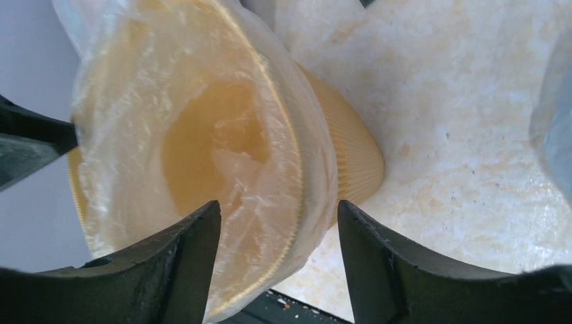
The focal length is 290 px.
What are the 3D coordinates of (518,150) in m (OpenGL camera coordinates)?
(0.279, 0.016, -0.346)

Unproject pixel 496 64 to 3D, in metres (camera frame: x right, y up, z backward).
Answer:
(0.259, 0.123, -0.356)

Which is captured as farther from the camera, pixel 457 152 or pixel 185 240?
pixel 457 152

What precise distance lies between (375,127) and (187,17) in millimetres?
301

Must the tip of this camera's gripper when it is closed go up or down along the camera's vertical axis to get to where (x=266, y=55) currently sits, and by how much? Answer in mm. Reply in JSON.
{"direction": "up", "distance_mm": 86}

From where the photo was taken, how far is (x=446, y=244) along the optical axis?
0.39 meters

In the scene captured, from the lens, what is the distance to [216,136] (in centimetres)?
38.6

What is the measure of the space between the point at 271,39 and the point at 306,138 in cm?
7.8

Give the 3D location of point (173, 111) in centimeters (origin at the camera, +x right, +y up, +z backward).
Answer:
(-11.9, 5.6, -30.6)

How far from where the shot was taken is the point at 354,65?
44.9 centimetres

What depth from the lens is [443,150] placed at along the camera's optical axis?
1.272 ft

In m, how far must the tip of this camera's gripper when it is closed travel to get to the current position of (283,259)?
0.04

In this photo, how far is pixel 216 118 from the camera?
0.37 metres

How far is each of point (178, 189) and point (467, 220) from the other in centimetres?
37.0

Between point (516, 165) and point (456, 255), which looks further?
point (456, 255)

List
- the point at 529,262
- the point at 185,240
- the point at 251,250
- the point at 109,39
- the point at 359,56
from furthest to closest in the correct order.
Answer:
the point at 359,56 > the point at 529,262 > the point at 109,39 > the point at 251,250 > the point at 185,240

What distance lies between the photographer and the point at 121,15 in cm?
23.7

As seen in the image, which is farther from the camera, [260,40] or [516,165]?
[516,165]

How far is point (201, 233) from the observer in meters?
0.11

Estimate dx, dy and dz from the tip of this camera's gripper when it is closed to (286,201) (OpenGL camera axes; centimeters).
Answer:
(0.4, -0.1, -2.2)

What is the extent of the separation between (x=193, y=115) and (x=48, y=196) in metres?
0.58

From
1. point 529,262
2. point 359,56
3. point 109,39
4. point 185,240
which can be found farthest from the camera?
point 359,56

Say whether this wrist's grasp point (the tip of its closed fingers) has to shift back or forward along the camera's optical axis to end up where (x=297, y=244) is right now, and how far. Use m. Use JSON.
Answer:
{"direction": "forward", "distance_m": 0.025}

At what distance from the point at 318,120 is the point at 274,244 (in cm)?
8.4

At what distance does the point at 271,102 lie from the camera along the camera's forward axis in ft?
0.56

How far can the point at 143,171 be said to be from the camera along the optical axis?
304 mm

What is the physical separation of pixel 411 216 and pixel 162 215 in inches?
12.87
